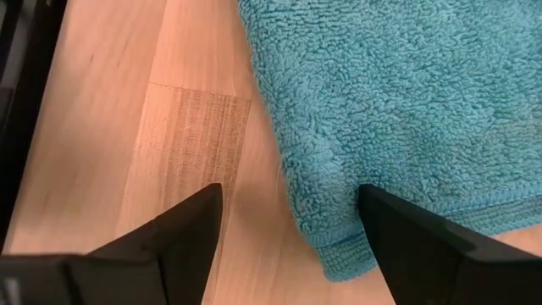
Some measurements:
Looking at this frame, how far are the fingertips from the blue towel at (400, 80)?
2.6 inches
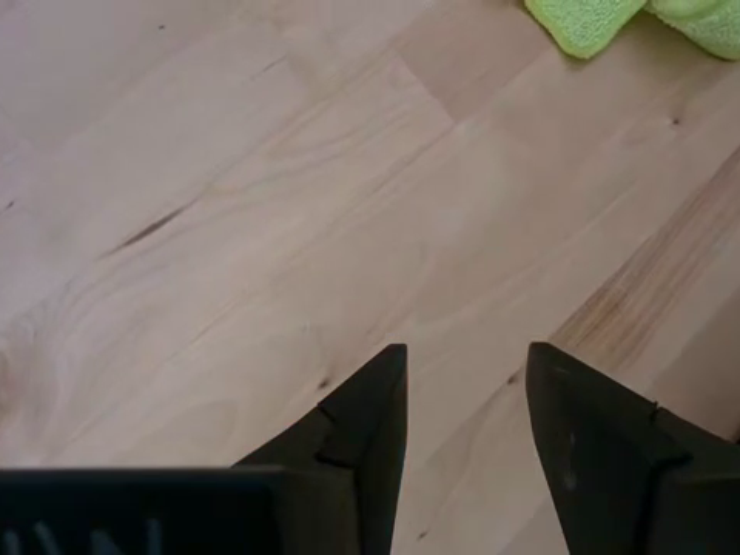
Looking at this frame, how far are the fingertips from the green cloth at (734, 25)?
8.3 inches
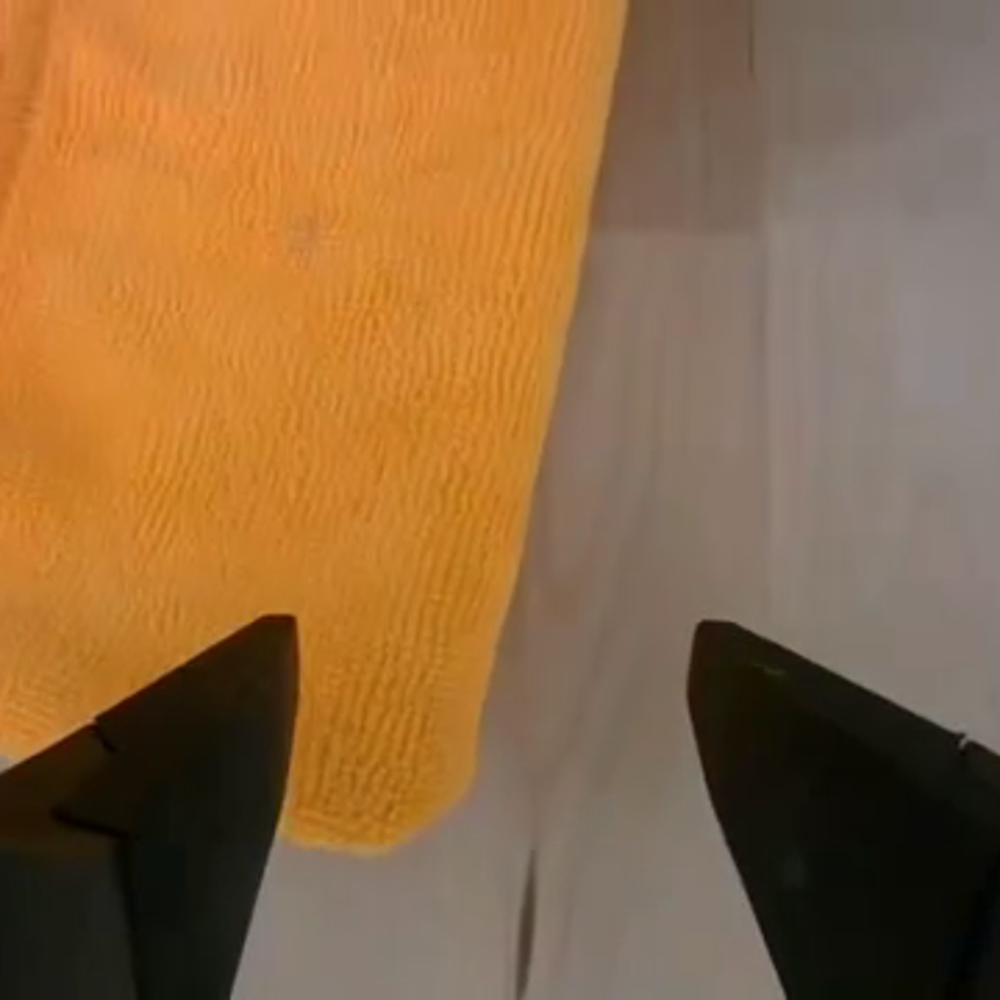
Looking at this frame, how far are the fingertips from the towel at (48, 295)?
3.8 inches
